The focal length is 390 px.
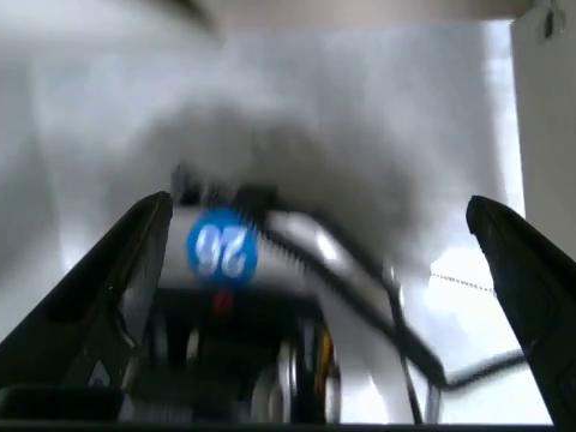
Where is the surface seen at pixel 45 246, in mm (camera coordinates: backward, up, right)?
(-816, -63, -498)

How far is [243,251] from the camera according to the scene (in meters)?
0.49

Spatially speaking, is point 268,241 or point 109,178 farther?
point 109,178

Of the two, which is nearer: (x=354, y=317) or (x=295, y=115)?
(x=354, y=317)

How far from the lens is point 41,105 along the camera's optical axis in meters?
0.76

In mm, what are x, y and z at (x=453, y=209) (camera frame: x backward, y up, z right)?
(-652, 11, 275)

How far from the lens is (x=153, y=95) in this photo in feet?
2.34

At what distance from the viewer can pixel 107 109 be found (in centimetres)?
74.0

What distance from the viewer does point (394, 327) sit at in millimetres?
472

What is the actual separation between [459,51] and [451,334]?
0.49m

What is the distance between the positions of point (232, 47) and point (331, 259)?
42.2 centimetres

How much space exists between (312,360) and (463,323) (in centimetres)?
36.9

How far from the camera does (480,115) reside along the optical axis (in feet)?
1.99

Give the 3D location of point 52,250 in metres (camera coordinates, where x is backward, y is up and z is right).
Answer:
(-0.835, -0.072, -0.495)

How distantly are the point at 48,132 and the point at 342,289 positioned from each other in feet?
2.19

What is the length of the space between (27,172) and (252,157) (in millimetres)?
438

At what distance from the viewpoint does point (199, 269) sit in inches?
20.21

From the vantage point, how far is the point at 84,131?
0.76 meters

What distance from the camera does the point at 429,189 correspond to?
2.142 feet

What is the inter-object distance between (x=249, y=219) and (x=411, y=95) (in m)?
0.34

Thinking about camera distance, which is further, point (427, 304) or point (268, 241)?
point (427, 304)
